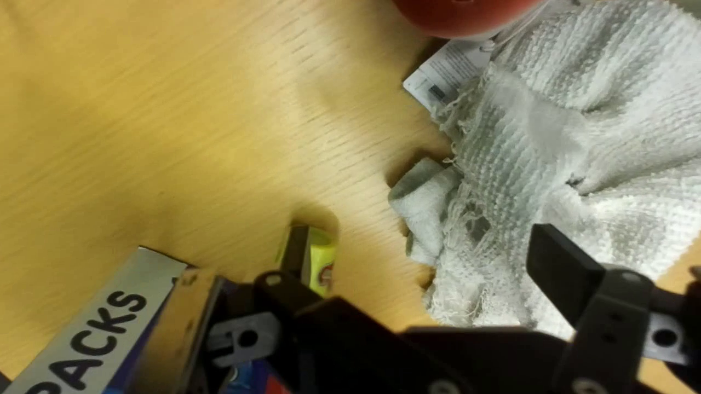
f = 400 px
Question: Give me the range from the camera to the surface at x=368, y=136. No need to be exact.
Answer: Around 0.27 m.

Question: Does this frame include the crumpled white knit towel?
Answer: Yes

Question: I need the actual distance from the surface at x=321, y=38 to the surface at x=499, y=28, not the on-screen one. No need to be exact.
Answer: ~0.10 m

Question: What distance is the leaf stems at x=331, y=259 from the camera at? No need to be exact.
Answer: The camera can't see the leaf stems from here.

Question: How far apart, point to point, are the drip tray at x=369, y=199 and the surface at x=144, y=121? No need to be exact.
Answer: I don't see the drip tray anywhere in the frame.

